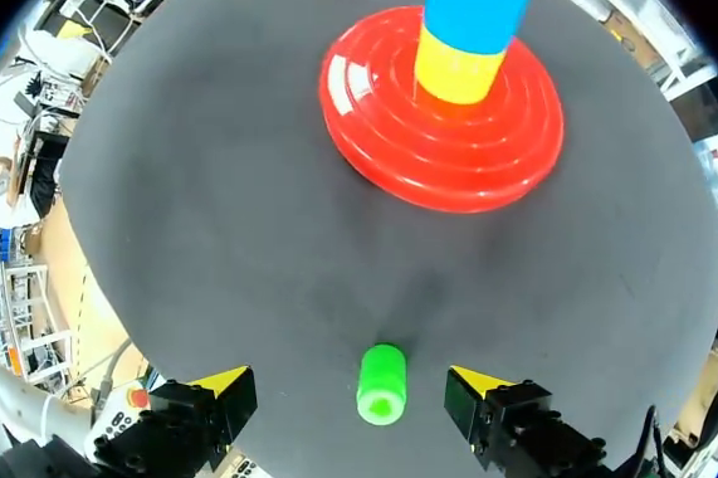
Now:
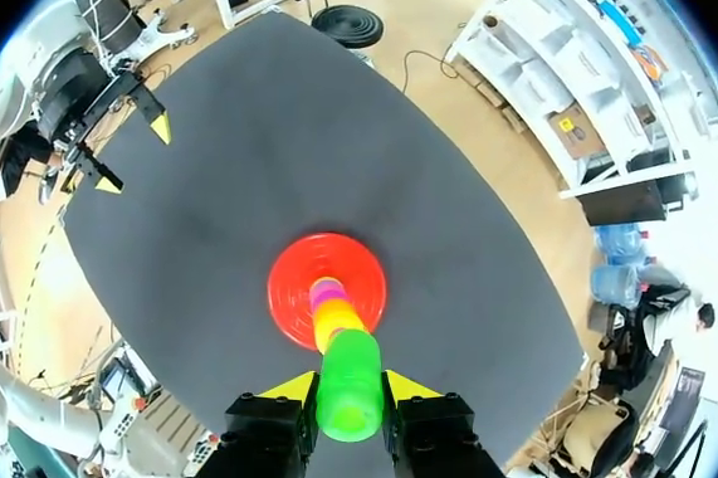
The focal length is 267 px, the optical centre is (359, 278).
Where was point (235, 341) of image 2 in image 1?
[249, 224]
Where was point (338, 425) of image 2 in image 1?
moved
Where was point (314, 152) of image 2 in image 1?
out of view
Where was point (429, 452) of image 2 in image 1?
on the gripper
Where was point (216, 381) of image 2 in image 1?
[219, 331]
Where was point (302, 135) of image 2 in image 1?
out of view
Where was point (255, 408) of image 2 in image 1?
on the gripper
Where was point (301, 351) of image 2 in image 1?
[406, 216]
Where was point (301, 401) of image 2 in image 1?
on the gripper
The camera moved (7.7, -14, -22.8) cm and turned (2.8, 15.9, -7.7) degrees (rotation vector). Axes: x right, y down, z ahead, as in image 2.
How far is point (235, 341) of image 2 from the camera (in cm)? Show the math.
In image 1: (249, 224)
Lens distortion: too large to triangulate
Depth ≈ 37.3 cm
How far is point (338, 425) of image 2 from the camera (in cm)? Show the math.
In image 1: it moved, so can't triangulate
Depth ≈ 8.8 cm
